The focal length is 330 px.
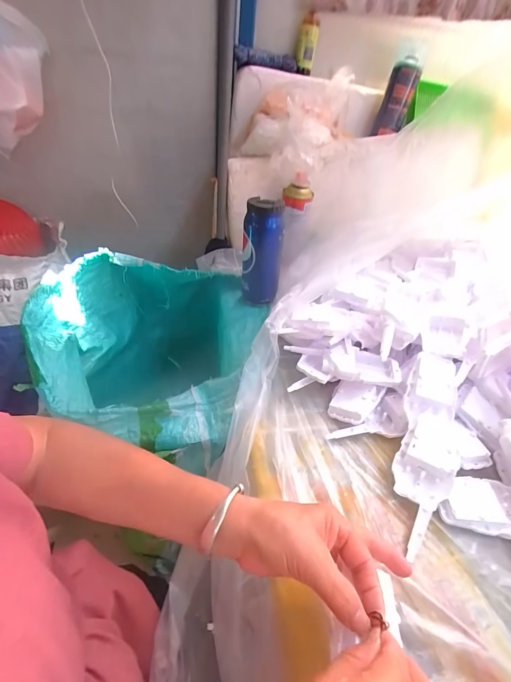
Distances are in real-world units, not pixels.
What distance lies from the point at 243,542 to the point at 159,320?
2.033 ft

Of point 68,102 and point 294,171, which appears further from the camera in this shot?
point 68,102

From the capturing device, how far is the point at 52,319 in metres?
0.54

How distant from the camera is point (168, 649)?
1.071 feet

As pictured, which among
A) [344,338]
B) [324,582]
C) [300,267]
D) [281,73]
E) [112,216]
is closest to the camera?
[324,582]

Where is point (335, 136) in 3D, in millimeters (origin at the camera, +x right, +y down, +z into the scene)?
(188, -477, 774)

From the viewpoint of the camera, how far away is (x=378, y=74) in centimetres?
80.9

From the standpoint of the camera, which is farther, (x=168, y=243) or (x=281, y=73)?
(x=168, y=243)

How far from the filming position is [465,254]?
666mm

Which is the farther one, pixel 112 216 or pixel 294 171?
pixel 112 216

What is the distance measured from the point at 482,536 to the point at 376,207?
21.71 inches

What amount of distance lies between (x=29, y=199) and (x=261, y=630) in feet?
4.00

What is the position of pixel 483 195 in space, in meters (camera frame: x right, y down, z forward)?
(0.440, -0.281, 0.639)

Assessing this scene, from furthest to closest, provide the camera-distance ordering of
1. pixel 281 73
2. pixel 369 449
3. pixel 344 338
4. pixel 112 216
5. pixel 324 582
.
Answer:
pixel 112 216
pixel 281 73
pixel 344 338
pixel 369 449
pixel 324 582

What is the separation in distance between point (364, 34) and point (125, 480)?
0.94m

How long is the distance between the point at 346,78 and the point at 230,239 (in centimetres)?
44.3

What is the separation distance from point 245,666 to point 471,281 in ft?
2.14

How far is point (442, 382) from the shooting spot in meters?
0.44

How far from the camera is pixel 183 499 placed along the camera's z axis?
26.7 centimetres

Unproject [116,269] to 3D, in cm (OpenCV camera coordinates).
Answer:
(-26.7, -13.7, 63.5)

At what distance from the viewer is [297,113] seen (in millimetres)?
585

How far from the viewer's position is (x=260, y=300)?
0.62 metres

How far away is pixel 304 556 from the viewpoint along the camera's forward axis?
0.764ft
